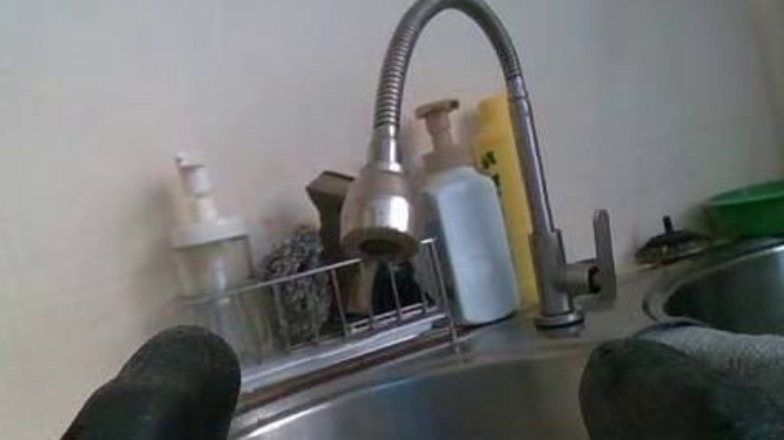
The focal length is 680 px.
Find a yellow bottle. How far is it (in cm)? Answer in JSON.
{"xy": [494, 140], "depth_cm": 60.3}
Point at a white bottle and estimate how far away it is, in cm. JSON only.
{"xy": [460, 201], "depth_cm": 56.3}
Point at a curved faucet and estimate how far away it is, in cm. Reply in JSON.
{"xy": [381, 213], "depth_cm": 32.2}
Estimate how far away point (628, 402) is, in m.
0.090
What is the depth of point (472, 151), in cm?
61.8
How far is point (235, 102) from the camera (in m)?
0.549
